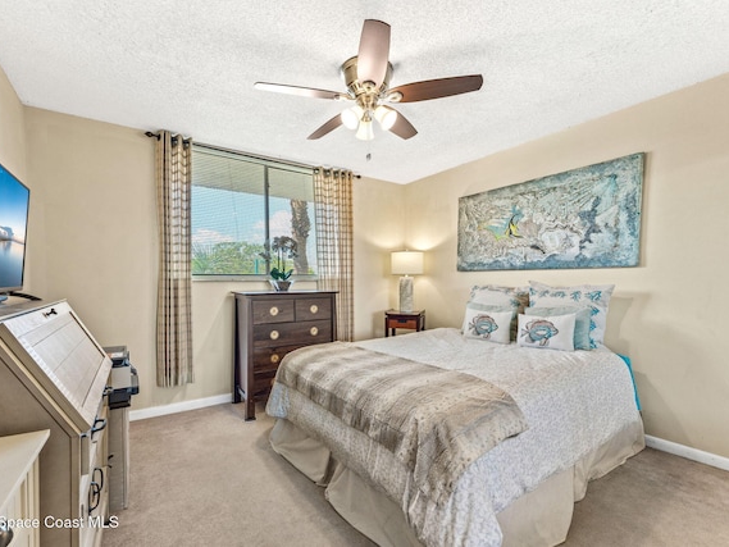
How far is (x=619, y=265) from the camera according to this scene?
8.96 ft

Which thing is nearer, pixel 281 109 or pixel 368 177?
pixel 281 109

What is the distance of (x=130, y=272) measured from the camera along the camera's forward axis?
2.90 metres

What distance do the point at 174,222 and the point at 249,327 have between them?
115 cm

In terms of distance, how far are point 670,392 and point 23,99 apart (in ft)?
16.4

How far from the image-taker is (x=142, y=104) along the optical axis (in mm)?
2519

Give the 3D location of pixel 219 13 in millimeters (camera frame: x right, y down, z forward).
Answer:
(-700, -1254, 1659)

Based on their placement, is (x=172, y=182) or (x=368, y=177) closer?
(x=172, y=182)

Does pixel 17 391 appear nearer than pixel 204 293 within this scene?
Yes

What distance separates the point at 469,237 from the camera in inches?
151

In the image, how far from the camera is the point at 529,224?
3.29m

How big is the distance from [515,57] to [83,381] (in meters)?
2.63

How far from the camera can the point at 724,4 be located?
5.51 feet

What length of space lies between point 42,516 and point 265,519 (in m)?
1.02

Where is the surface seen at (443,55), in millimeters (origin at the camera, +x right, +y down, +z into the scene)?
(452, -1249, 2011)

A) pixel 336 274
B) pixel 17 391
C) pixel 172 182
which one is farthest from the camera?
pixel 336 274

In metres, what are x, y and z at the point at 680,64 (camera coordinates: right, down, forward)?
(1.90, -1.26, 2.16)

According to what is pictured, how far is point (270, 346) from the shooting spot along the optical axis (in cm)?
311

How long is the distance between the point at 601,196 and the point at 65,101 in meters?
4.12

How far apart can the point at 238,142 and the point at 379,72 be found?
1994mm

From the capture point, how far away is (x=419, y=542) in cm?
138

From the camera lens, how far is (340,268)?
13.3ft

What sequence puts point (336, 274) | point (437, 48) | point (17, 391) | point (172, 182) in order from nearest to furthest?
point (17, 391) < point (437, 48) < point (172, 182) < point (336, 274)
